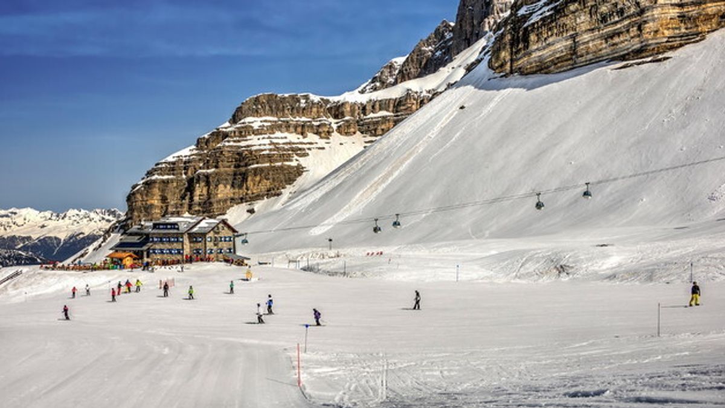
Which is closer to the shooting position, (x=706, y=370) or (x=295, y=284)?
(x=706, y=370)

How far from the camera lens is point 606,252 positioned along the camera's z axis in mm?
54312

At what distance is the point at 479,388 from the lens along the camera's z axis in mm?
18281

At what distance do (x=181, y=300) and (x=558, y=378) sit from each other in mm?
36848

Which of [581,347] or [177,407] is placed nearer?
[177,407]

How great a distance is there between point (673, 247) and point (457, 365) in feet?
125

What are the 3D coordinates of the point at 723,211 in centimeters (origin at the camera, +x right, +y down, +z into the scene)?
(3841, 84, 6938)

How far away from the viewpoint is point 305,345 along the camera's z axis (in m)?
27.4

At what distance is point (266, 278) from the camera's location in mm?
63156

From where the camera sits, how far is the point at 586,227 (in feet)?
246

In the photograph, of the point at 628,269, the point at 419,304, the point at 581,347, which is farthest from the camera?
the point at 628,269

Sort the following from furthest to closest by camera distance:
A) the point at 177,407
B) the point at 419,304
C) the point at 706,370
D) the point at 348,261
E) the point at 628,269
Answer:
the point at 348,261
the point at 628,269
the point at 419,304
the point at 177,407
the point at 706,370

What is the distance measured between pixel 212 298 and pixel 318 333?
68.7 feet

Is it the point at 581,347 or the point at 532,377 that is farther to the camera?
the point at 581,347

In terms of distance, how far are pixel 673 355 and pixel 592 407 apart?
6.61m

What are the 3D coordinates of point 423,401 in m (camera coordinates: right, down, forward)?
(1.63, 5.24, 17.36)

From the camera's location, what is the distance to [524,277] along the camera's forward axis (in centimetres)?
5416

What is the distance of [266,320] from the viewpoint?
121 ft

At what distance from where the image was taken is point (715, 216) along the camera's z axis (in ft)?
227

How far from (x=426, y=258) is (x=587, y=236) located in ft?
57.4

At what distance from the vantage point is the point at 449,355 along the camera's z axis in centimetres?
2392

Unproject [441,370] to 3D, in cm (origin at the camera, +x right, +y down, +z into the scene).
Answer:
(261, 546, 2144)

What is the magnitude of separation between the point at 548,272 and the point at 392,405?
39052 millimetres
